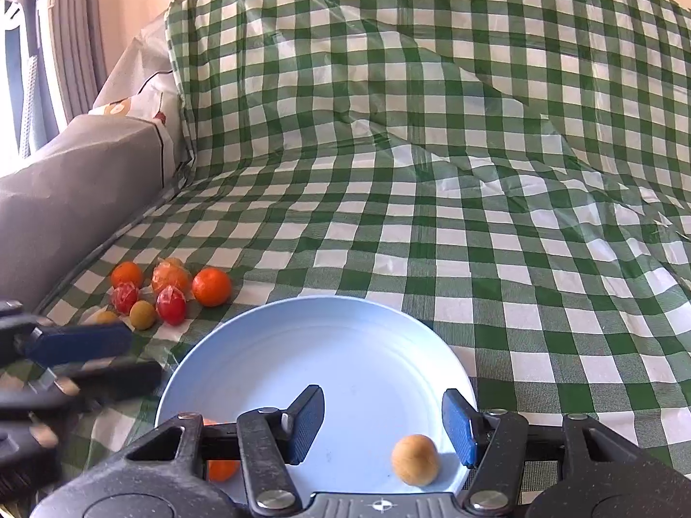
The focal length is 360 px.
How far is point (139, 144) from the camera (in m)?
0.397
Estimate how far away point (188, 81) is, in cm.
48.6
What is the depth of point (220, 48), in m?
0.477
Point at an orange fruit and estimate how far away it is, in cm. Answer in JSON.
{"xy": [221, 469], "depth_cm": 17.2}
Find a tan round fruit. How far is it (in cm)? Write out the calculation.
Pixel: (415, 458)
Endpoints: (391, 467), (439, 456)
Apparent size = √((439 - 391)² + (467 - 456)²) = 49 px
Real size ≈ 2.6 cm
Distance from the camera = focal length × real size / apparent size = 360 × 2.6 / 49 = 19.1 cm
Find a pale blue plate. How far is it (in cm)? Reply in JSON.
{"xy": [339, 353], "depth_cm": 26.2}
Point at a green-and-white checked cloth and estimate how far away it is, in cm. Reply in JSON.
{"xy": [484, 203], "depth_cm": 44.6}
